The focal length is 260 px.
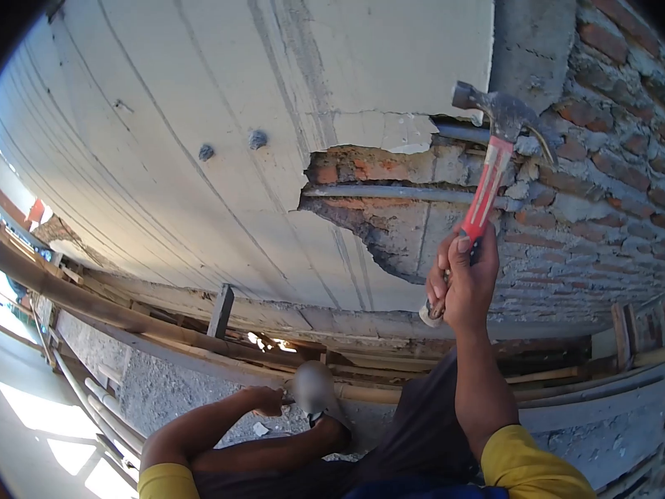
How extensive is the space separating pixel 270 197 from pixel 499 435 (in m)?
0.568

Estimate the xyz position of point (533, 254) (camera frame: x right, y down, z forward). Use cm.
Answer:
(54.6, 0.2, 53.9)

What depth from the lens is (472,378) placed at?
261 mm

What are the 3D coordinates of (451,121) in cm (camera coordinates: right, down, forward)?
(16.2, -18.3, 29.7)

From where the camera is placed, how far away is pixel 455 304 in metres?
0.237

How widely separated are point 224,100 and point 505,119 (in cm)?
35.4

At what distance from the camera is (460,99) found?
0.605 ft

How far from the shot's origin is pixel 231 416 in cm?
34.1

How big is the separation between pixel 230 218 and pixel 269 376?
426 millimetres

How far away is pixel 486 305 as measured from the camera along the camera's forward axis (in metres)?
0.234

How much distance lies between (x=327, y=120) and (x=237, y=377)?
62.2 cm

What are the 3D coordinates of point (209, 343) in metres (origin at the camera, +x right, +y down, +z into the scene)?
(-0.493, 0.362, 0.885)

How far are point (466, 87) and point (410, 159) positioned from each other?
207mm

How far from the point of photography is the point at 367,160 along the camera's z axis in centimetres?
40.7

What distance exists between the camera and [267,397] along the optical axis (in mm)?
455

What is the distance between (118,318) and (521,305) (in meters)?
1.398

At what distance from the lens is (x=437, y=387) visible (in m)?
0.459

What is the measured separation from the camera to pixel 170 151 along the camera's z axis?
405 millimetres
